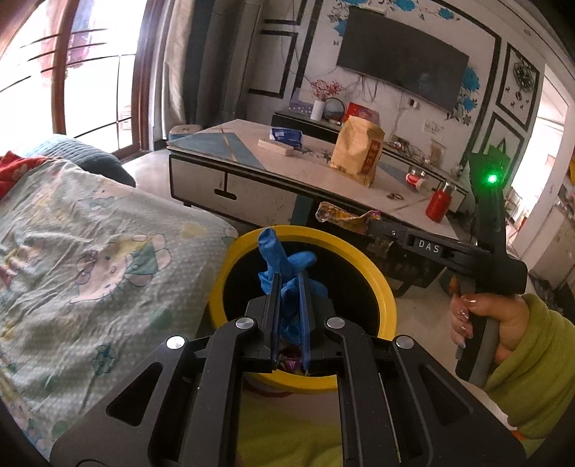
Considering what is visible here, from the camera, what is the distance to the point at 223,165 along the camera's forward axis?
79.7 cm

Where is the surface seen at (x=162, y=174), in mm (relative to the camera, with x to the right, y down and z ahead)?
(-977, -427, 1497)

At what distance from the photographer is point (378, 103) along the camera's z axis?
1805mm

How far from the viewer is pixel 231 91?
1.904 m

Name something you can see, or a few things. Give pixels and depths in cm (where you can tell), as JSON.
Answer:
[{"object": "paper bag", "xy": [358, 151], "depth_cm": 79.3}, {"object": "yellow-rimmed bin", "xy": [359, 268], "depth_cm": 36.4}, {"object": "printed blanket", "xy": [90, 244]}, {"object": "red bottle", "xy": [438, 205], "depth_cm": 75.3}, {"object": "low coffee table", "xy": [298, 180], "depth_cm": 75.9}, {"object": "green sleeve", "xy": [542, 359]}]

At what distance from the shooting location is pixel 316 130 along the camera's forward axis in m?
1.806

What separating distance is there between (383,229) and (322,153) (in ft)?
3.010

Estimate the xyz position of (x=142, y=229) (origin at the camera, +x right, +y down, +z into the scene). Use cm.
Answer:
(-18.1, 0.0, 23.2)

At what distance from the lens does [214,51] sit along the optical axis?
1.560 m

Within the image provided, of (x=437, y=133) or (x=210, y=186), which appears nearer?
(x=210, y=186)

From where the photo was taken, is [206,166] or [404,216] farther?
[206,166]

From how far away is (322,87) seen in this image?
5.893 feet

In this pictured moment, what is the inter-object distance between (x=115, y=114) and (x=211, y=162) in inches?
57.89

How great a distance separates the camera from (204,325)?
8.90 inches

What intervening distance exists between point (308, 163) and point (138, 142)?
177.5 centimetres

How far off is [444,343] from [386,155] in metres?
1.502

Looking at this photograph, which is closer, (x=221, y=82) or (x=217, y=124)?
(x=221, y=82)

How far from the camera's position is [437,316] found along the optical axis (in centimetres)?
97.0
